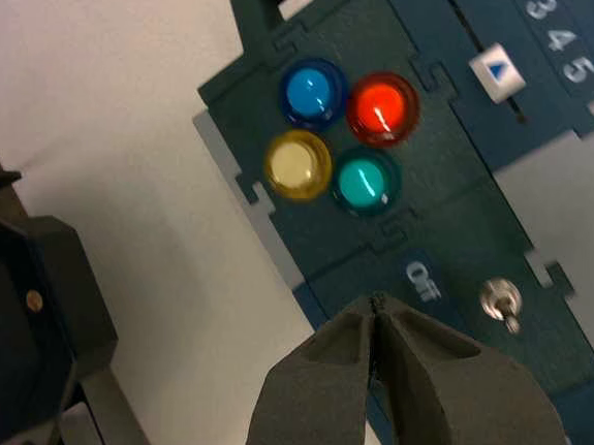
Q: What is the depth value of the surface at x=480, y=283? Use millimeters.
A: 189 mm
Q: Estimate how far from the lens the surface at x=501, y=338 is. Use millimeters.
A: 188 mm
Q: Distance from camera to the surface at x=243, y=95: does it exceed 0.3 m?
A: no
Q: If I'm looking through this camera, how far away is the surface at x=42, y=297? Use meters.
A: 0.236 m
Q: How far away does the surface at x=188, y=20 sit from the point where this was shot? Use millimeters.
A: 319 mm
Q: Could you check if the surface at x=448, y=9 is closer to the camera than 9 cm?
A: no
